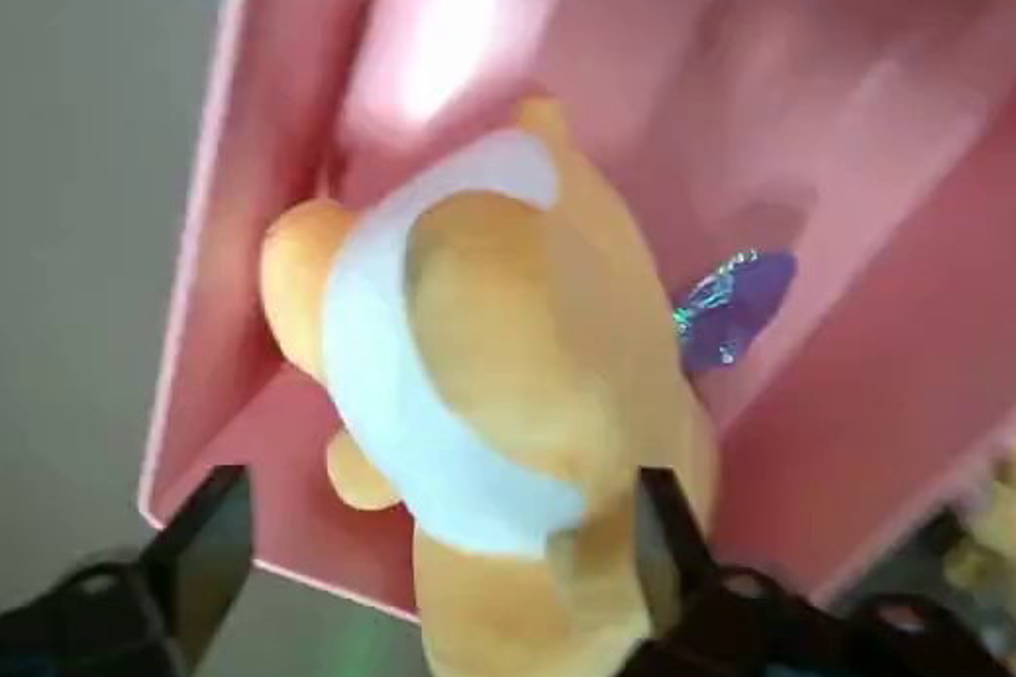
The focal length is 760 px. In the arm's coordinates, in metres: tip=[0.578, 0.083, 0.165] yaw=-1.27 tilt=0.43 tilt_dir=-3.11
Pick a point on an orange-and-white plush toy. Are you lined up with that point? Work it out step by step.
Orange-and-white plush toy: at (505, 367)
Spot straight below the gripper: (460, 430)
Error right in the picture ≈ 0.010 m
Error up in the picture ≈ 0.014 m
Picture right, in the arm's axes = (cos(yaw), sin(yaw)) = (cos(-1.27), sin(-1.27)) = (0.296, -0.955)
Picture up, in the arm's axes = (-sin(yaw), cos(yaw)) = (0.955, 0.296)
Move = error right × picture right + error up × picture up = 0.010 × (0.296, -0.955) + 0.014 × (0.955, 0.296) = (0.016, -0.005) m
Target = tip + move = (0.578, 0.083) + (0.016, -0.005) = (0.594, 0.078) m
Length of the move = √(0.016² + (-0.005)²) = 0.017 m
Lined up (within 0.02 m)? 0.017 < 0.02, so yes
